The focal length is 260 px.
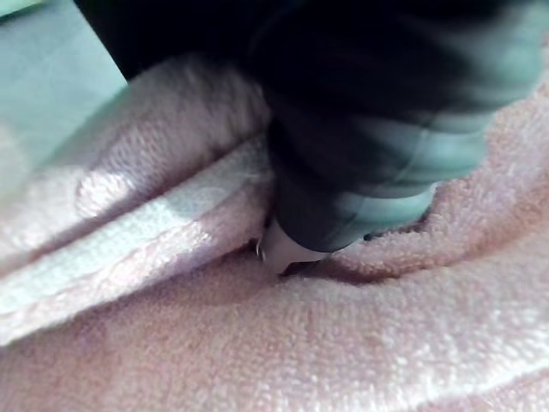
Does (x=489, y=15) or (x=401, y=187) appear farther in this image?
(x=401, y=187)

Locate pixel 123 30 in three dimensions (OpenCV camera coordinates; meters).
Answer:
(-0.047, -0.055, 0.078)

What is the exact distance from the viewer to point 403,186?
63 millimetres

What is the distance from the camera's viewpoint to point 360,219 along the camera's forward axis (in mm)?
68

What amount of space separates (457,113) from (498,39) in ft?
0.051

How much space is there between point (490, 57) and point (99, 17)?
3.97 inches

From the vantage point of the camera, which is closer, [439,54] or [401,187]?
[439,54]

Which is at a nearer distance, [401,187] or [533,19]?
[533,19]

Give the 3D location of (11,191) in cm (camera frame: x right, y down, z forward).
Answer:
(-7.5, -0.6, 7.1)

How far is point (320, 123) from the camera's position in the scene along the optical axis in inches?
2.33

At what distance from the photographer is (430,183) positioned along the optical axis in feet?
0.209

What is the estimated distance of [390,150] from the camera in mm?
57

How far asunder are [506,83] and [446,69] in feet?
0.049

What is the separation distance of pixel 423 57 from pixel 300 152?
0.114 feet

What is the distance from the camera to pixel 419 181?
0.062 m

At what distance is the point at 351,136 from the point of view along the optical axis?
2.25 inches

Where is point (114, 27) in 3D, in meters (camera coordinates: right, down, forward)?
(-0.050, -0.056, 0.078)

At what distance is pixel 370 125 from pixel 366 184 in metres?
0.014

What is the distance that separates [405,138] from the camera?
5.7 cm

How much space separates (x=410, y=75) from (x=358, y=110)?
14 mm

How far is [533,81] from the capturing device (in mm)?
45
